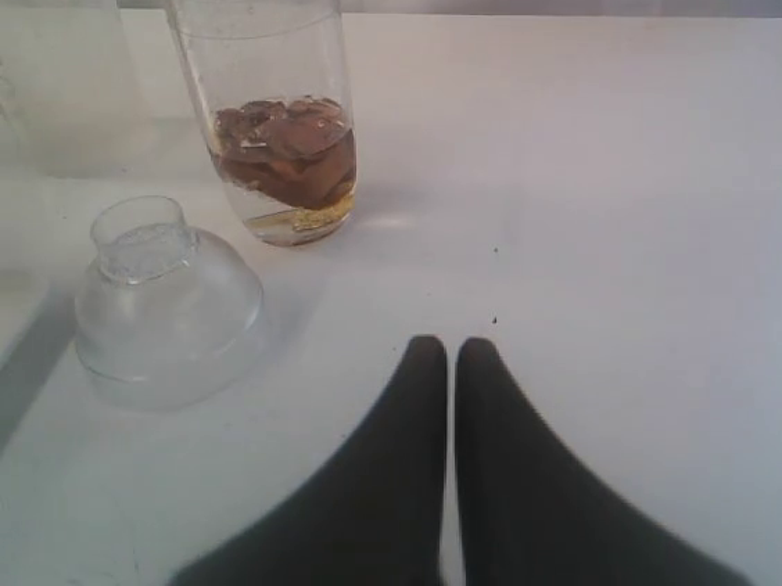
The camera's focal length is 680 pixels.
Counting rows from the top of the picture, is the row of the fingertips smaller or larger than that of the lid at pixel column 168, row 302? The row number is larger for the fingertips.
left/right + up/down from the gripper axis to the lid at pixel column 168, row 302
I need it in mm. You'd move 121 mm left and 65 mm down.
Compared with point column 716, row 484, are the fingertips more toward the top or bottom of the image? The fingertips are closer to the top edge than point column 716, row 484.
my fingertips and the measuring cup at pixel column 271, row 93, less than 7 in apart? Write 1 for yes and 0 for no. 0
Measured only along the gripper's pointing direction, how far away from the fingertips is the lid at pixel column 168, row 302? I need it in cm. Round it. 18 cm in the pointing direction.
